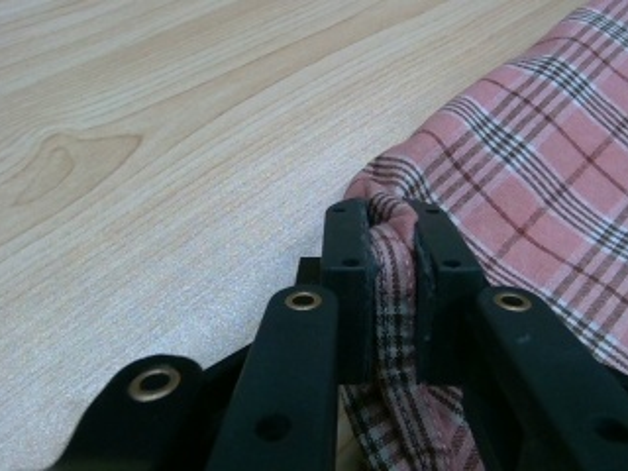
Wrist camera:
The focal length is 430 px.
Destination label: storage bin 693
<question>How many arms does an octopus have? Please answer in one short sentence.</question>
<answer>An octopus has eight arms.</answer>
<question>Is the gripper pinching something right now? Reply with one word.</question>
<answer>Yes</answer>
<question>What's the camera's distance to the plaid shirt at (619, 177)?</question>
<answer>approx. 10.6 centimetres</answer>
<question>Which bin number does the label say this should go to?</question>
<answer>The label says it should go to bin 693.</answer>
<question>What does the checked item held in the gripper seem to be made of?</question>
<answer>Woven fabric</answer>
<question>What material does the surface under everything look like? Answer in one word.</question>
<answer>Wood</answer>
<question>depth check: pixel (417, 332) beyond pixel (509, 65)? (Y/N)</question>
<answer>N</answer>
